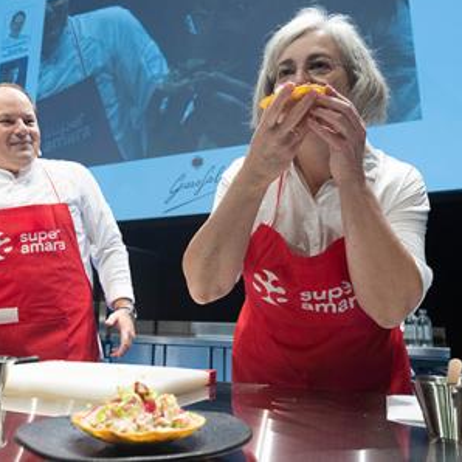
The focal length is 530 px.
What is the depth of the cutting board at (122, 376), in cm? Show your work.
Edges: (6, 378), (209, 385)
Physical size ≈ 34.9 cm
Size in the image = √((209 - 6)² + (385 - 378)²) = 203 px
Depth = focal length × physical size / size in the image = 530 × 34.9 / 203 = 91.1 cm
